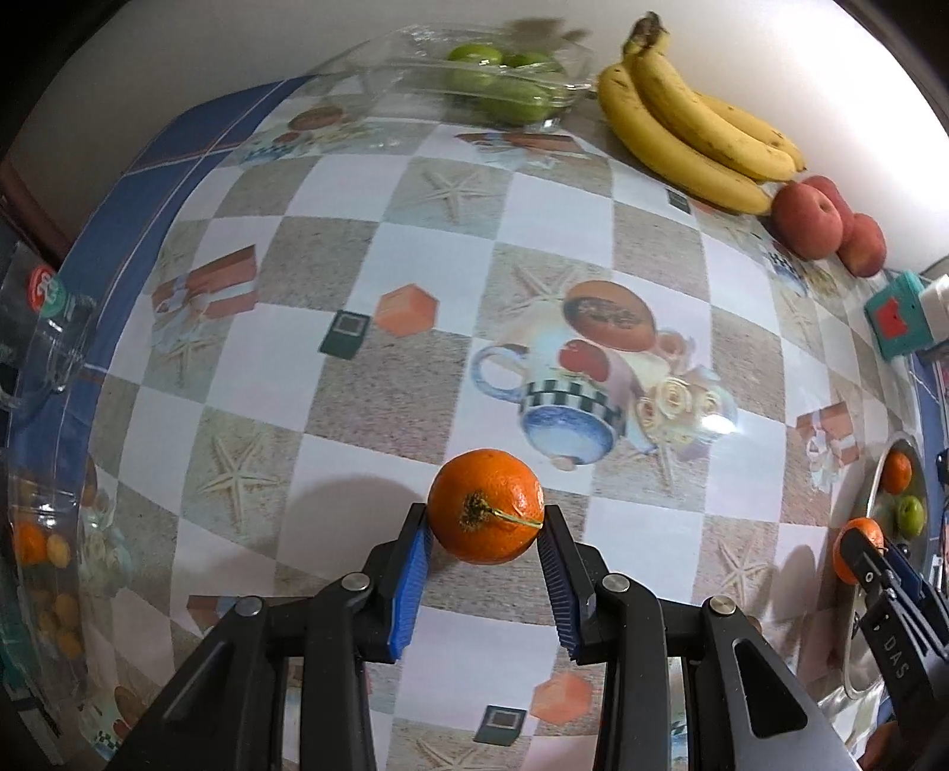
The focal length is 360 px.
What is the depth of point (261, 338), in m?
0.16
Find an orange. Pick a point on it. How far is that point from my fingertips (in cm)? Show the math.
Where the fingertips would meet: pixel (480, 512), depth ≈ 13.1 cm
Orange: pixel (486, 499), depth ≈ 9.5 cm
Forward = object depth - fingertip depth = 9.5 - 13.1 = -3.6 cm
Right of the fingertips ≈ 0.2 cm
Down from the fingertips ≈ -1.3 cm
Total distance = √(forward² + right² + down²) = √((-3.6)² + 0.2² + (-1.3)²) = 3.8 cm
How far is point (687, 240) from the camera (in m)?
0.19
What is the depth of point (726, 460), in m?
0.16
